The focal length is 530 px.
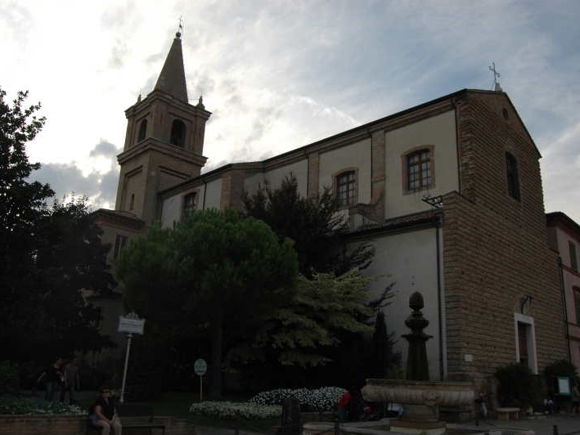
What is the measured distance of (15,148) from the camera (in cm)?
1758

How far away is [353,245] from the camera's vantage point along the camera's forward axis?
21309mm

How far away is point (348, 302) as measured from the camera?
17918mm

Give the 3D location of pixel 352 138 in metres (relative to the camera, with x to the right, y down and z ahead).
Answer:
(2.98, -3.73, 24.88)

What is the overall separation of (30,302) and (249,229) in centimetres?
787

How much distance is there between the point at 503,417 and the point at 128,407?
12.0 m

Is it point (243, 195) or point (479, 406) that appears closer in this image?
point (479, 406)

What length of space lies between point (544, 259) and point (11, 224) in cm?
2166

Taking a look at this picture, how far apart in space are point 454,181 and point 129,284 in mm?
12533

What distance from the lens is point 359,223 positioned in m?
21.6

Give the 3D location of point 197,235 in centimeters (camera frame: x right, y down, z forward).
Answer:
(-277, 55, 1592)

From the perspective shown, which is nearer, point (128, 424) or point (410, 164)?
point (128, 424)

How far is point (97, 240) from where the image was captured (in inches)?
969

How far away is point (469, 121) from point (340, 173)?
6.62 meters

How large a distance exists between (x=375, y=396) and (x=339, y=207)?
14310 mm

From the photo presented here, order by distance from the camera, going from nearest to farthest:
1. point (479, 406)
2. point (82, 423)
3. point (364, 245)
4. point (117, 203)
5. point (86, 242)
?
point (82, 423) < point (479, 406) < point (364, 245) < point (86, 242) < point (117, 203)

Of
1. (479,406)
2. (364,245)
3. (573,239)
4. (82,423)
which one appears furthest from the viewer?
(573,239)

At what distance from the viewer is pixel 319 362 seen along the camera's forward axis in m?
17.6

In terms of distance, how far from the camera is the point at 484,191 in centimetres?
2031

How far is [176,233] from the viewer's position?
16656 mm

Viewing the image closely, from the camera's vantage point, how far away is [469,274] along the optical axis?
58.8ft

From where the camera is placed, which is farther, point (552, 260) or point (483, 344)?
point (552, 260)

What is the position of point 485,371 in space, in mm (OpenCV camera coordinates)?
(6509, 5133, 17398)
